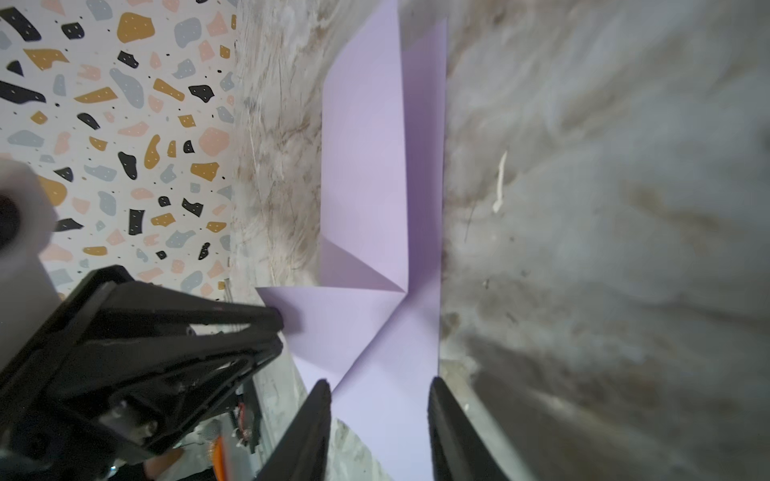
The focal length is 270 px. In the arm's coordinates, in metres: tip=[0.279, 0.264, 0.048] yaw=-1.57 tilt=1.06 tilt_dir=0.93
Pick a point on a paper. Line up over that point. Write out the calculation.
Paper: pixel (381, 349)
Where the gripper would land: (437, 371)
Error right in the image ≈ -0.039 m
Error up in the image ≈ 0.000 m
Image right, in the arm's axes = (cos(yaw), sin(yaw)) = (cos(-1.57), sin(-1.57)) = (0.001, -1.000)
Image up, in the arm's axes = (-sin(yaw), cos(yaw)) = (1.000, 0.001)
Move = error right × image right + error up × image up = -0.039 × (0.001, -1.000) + 0.000 × (1.000, 0.001) = (0.000, 0.039) m
New position = tip + move = (0.279, 0.264) + (0.000, 0.039) = (0.279, 0.303) m
Length of the move = √(0.000² + 0.039²) = 0.039 m
Lined up already (within 0.02 m)? 0.039 ≥ 0.02, so no
